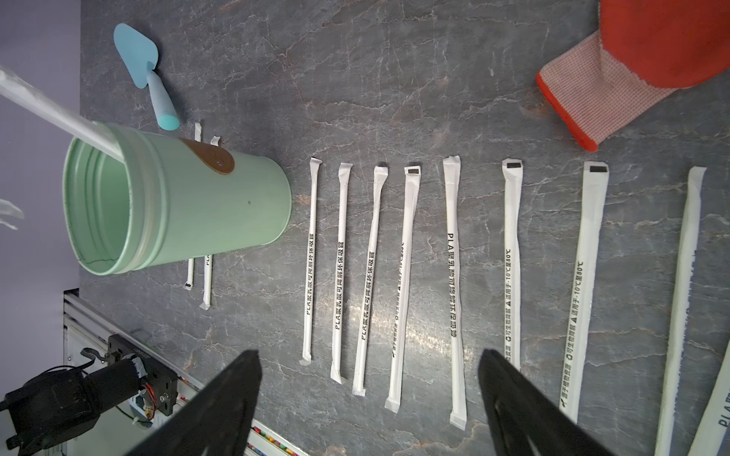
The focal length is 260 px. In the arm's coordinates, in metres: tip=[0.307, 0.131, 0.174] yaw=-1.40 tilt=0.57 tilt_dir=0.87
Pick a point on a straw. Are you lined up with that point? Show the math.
Straw: pixel (69, 119)
Going straight down, the gripper lands at: (433, 273)
Gap right in the picture ≈ -0.189 m
Gap up in the picture ≈ 0.105 m
Picture right, in the arm's axes = (cos(yaw), sin(yaw)) = (cos(-1.40), sin(-1.40)) = (0.170, -0.985)
Picture up, in the arm's axes = (-sin(yaw), cos(yaw)) = (0.985, 0.170)
Move = gap right * picture right + gap up * picture up = -0.189 * (0.170, -0.985) + 0.105 * (0.985, 0.170) = (0.071, 0.204) m
New position = tip + move = (0.307, 0.131) + (0.071, 0.204) = (0.378, 0.335) m
Length of the move = sqrt(0.071^2 + 0.204^2) = 0.216 m
Lined up (within 0.02 m)? 0.216 >= 0.02, so no
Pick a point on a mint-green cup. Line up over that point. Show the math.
Mint-green cup: pixel (153, 209)
Going straight down, the gripper lands at: (433, 273)
Gap right in the picture ≈ -0.171 m
Gap up in the picture ≈ 0.055 m
Picture right, in the arm's axes = (cos(yaw), sin(yaw)) = (cos(-1.40), sin(-1.40)) = (0.170, -0.985)
Picture up, in the arm's axes = (-sin(yaw), cos(yaw)) = (0.985, 0.170)
Move = gap right * picture right + gap up * picture up = -0.171 * (0.170, -0.985) + 0.055 * (0.985, 0.170) = (0.025, 0.178) m
New position = tip + move = (0.307, 0.131) + (0.025, 0.178) = (0.332, 0.309) m
Length of the move = sqrt(0.025^2 + 0.178^2) = 0.180 m
Lined up before the move (within 0.02 m)? 0.180 >= 0.02, so no
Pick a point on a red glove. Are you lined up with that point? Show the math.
Red glove: pixel (657, 49)
Going straight down, the gripper lands at: (433, 273)
Gap right in the picture ≈ 0.146 m
Gap up in the picture ≈ 0.156 m
Picture right, in the arm's axes = (cos(yaw), sin(yaw)) = (cos(-1.40), sin(-1.40)) = (0.170, -0.985)
Picture up, in the arm's axes = (-sin(yaw), cos(yaw)) = (0.985, 0.170)
Move = gap right * picture right + gap up * picture up = 0.146 * (0.170, -0.985) + 0.156 * (0.985, 0.170) = (0.178, -0.117) m
New position = tip + move = (0.307, 0.131) + (0.178, -0.117) = (0.485, 0.014) m
Length of the move = sqrt(0.178^2 + (-0.117)^2) = 0.213 m
Lined up (within 0.02 m)? 0.213 >= 0.02, so no
